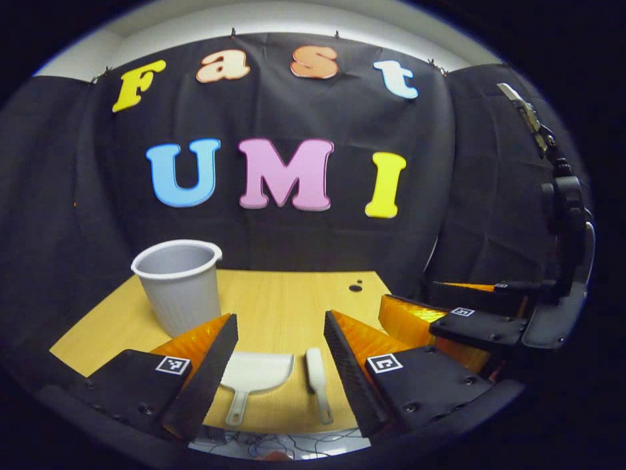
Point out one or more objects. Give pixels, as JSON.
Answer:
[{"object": "garbage bin", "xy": [180, 287]}, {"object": "dustpan", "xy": [257, 372]}]

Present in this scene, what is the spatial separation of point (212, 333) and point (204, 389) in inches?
1.66

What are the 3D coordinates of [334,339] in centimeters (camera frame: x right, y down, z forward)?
(1.5, 7.1, 11.5)

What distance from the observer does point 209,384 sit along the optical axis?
0.070 m

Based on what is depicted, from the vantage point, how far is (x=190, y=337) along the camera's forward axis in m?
0.092

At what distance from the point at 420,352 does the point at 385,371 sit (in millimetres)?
22

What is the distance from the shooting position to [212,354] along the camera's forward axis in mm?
85

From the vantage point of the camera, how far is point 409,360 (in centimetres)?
7.1

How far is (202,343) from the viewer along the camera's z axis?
88 millimetres

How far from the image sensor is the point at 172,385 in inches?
1.78

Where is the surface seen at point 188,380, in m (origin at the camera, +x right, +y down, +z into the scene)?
(-0.046, 0.066, 0.055)

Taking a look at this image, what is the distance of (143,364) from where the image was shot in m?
0.052

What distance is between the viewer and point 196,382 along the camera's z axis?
0.059 meters
